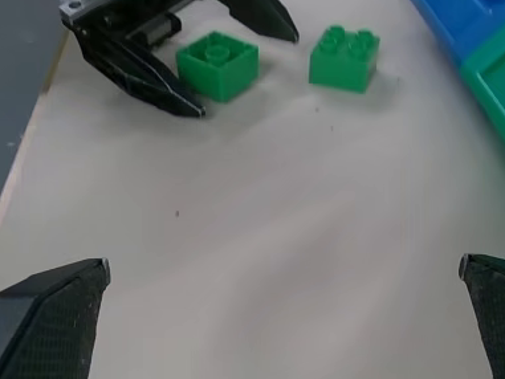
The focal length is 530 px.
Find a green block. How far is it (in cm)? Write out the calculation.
Pixel: (219, 65)
Opposite edges: (178, 52), (254, 80)
Size in the image = √((254 − 178)² + (80 − 52)²) = 81 px
Physical size ≈ 4.4 cm
Distance = focal length × physical size ÷ size in the image = 530 × 4.4 ÷ 81 = 28.8 cm
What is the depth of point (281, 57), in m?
0.32
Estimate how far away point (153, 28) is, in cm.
30.1
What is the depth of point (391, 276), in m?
0.20
